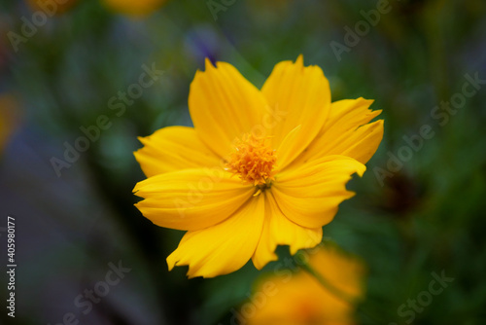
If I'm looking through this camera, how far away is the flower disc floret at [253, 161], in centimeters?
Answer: I'd estimate 16.8 cm.
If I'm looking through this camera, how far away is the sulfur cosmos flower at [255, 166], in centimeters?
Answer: I'd estimate 16.9 cm.
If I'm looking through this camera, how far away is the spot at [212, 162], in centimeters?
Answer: I'd estimate 17.5 cm.
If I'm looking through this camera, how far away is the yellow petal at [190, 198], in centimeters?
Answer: I'd estimate 16.2 cm.
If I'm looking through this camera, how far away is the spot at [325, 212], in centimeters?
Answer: I'd estimate 14.4 cm.
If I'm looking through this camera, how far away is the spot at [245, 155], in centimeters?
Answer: I'd estimate 16.8 cm.
